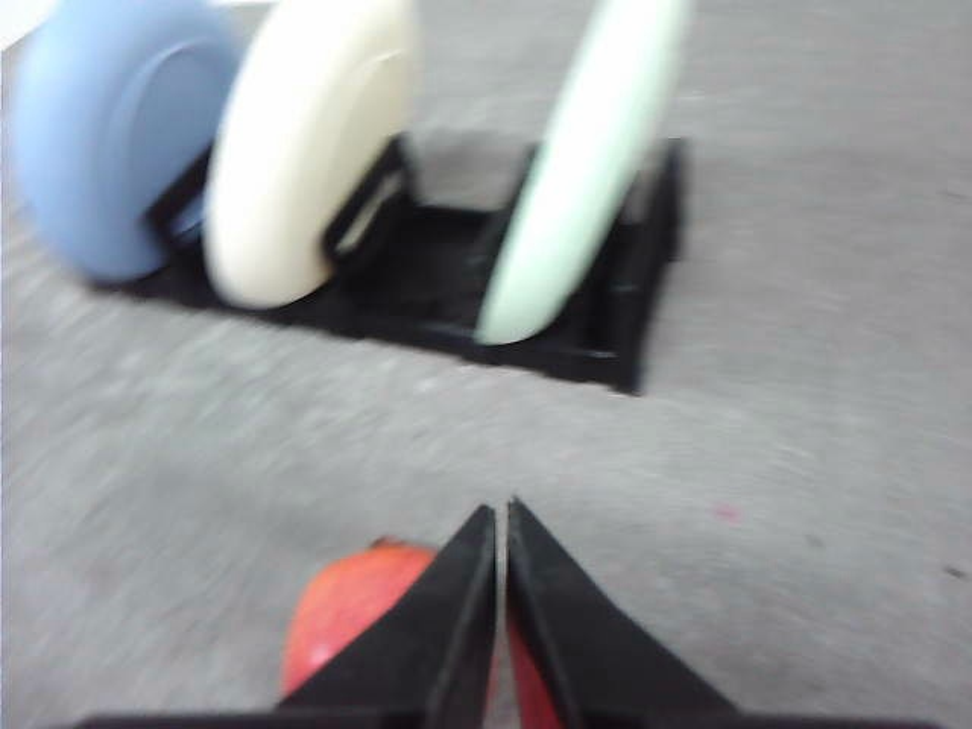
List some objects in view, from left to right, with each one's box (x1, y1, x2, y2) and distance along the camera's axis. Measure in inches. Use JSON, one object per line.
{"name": "blue plate", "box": [12, 0, 238, 282], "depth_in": 13.9}
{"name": "cream plate", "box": [204, 0, 418, 308], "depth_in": 12.1}
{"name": "red apple", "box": [281, 539, 436, 696], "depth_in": 9.4}

